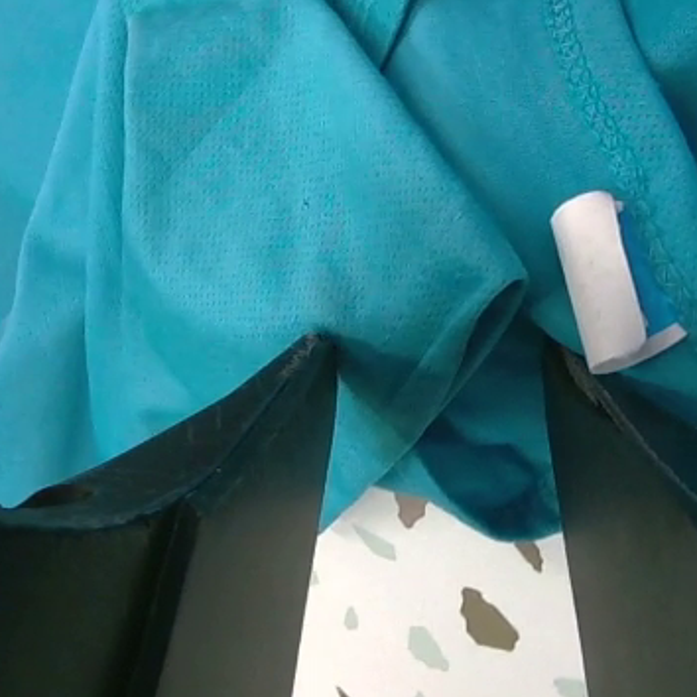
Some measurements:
Along the gripper's pointing direction, the teal shirt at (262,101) lies ahead of the fingertips by 4 cm.
The teal shirt is positioned to the gripper's left.
